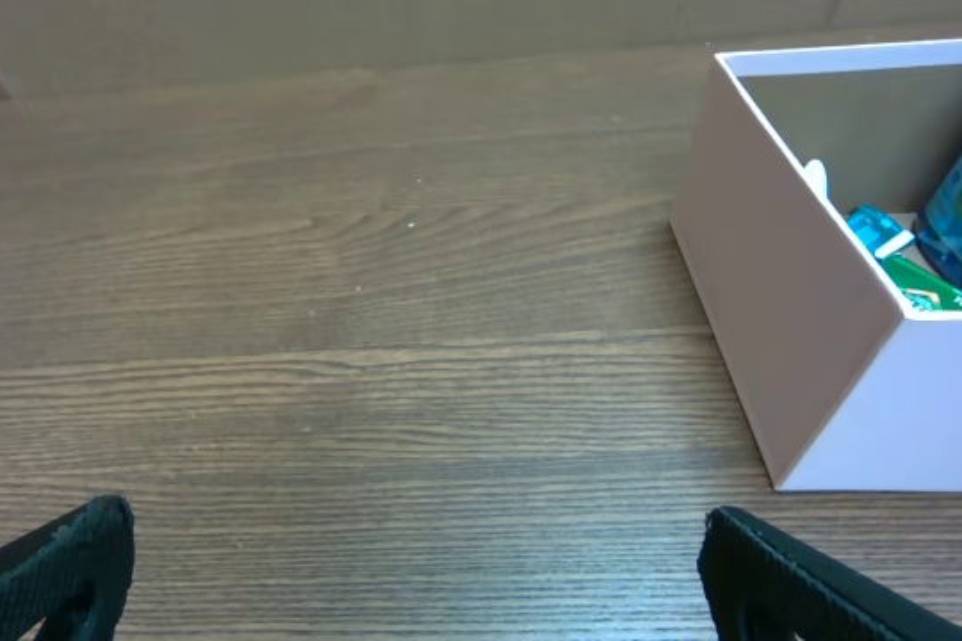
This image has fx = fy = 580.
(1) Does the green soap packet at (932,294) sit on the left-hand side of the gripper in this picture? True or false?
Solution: false
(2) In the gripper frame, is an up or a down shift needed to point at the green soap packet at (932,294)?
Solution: down
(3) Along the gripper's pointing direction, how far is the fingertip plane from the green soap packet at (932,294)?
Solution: 17.3 cm
